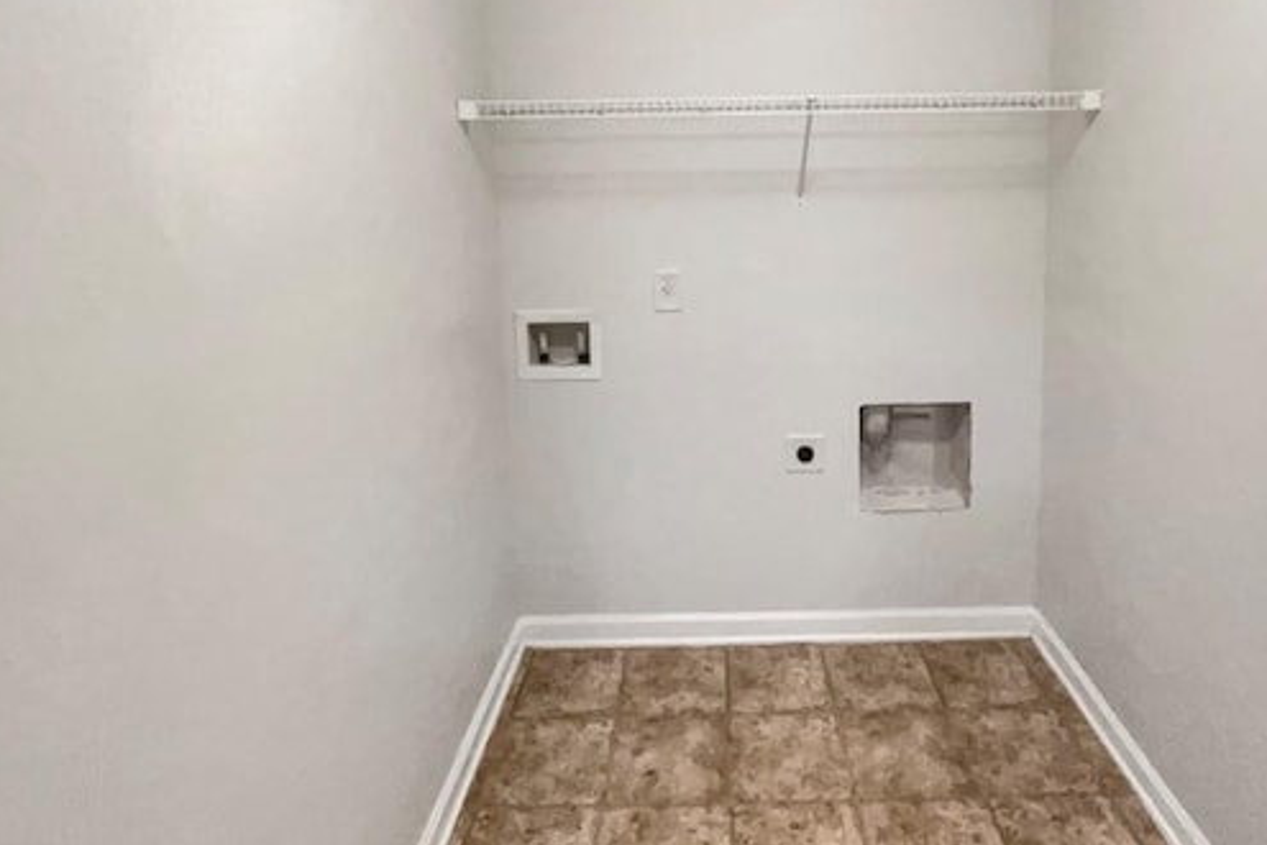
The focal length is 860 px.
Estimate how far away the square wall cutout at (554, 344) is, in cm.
260.7
